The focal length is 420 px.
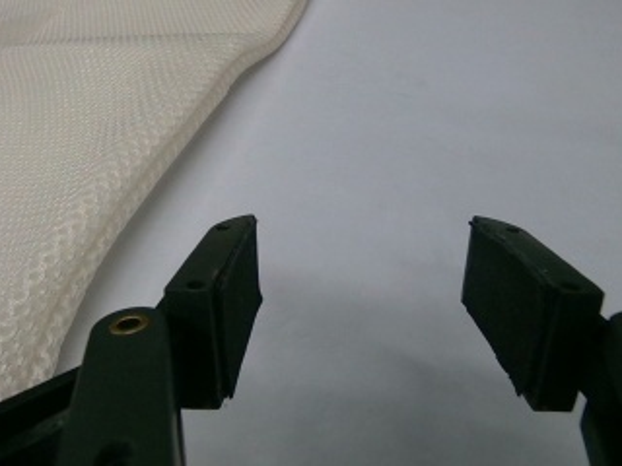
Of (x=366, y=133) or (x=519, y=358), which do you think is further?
(x=366, y=133)

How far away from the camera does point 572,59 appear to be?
0.218m

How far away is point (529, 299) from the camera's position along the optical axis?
0.239 ft

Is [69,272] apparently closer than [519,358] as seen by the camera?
No

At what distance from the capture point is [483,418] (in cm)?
11.2

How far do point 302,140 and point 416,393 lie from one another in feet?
0.391

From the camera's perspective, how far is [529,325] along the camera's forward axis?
73mm

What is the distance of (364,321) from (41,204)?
13.5 cm

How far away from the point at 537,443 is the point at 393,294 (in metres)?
0.056

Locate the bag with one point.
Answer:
(39,164)

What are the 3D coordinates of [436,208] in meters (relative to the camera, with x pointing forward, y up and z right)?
(0.160, 0.009, 0.048)

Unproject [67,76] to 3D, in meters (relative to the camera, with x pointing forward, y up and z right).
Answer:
(0.232, 0.085, -0.132)

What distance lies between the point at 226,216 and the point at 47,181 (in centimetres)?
8.1

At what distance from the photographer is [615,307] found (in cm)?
12.9

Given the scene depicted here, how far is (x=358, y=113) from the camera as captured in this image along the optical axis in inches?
7.92

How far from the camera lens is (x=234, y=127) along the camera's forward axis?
20.2 cm

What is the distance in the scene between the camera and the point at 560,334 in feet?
0.225
